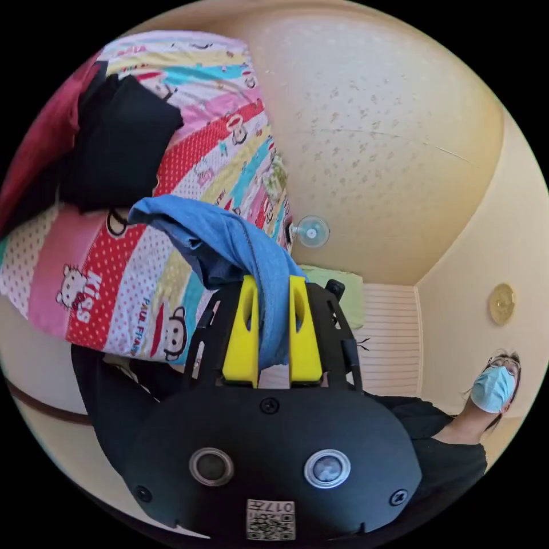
**Tell me by how much the green cushion near [354, 297] is farther from the camera than the wall fan near [311, 231]. [m] Number only.**
0.8

**Give me the depth of the spot at [354, 241]. [m] Number only.**
1.9

**Which is nearer to the camera, would you say: the spot at [377, 241] or the spot at [322, 202]?**
spot at [322, 202]

**Compared to the spot at [392, 210], how much farther from the lens is the spot at [375, 227], in m? Number only.**
0.3

**The spot at [290, 186]: more than 2.2 metres from the lens or not? (yes/no)**
no

**Can you tell how far the spot at [344, 180] is from the camera, in m? Number only.**
1.2

**Give the 3D distance separating the wall fan near [311, 231] and the green cushion near [354, 297]. [m] Number only.**
1.4

